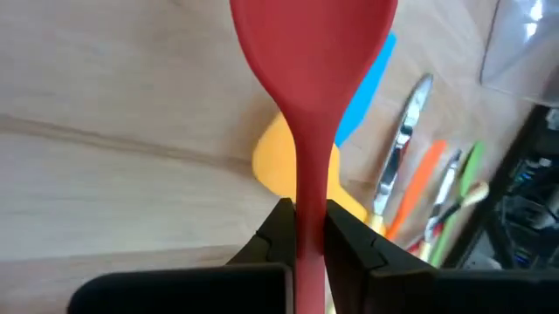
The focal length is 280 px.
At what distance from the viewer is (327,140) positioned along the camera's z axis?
0.254 ft

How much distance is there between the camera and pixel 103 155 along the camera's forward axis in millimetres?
93

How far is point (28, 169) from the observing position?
0.082 m

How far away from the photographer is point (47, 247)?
0.093 m

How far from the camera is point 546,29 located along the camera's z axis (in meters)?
0.313

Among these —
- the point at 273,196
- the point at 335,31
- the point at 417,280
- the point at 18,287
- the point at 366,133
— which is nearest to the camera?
the point at 417,280

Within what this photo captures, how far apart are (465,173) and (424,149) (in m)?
0.135

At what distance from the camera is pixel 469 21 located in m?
0.206

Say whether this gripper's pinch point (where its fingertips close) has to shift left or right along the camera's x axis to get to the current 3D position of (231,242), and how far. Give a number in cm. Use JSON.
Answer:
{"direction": "left", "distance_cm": 3.6}

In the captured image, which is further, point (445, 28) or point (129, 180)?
point (445, 28)

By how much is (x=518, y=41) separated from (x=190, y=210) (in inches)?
13.36

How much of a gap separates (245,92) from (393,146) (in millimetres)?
125

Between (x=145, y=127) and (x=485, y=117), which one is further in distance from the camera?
(x=485, y=117)

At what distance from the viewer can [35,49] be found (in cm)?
7.3

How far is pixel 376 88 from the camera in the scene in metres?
0.160

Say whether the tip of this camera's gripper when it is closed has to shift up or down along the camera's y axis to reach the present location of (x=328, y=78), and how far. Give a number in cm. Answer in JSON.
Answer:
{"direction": "up", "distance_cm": 4.0}

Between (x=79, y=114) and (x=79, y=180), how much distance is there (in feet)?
0.072

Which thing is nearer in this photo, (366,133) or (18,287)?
(18,287)

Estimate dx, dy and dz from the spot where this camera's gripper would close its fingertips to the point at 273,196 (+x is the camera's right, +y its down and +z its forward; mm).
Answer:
(-14, 0, 41)

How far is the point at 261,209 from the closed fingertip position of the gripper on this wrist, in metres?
0.045

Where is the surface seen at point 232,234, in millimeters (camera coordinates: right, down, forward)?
(-25, 38, 143)

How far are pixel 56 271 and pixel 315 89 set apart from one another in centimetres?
10.8

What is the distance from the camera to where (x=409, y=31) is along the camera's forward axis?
0.167m

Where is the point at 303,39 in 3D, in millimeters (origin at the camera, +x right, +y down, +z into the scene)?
(5, -29, 69)

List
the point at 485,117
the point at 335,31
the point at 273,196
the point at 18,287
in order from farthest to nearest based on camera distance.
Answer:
the point at 485,117 > the point at 273,196 > the point at 18,287 > the point at 335,31

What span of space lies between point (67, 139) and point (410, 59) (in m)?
0.185

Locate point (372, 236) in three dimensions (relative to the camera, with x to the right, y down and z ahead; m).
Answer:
(0.023, 0.020, 0.072)
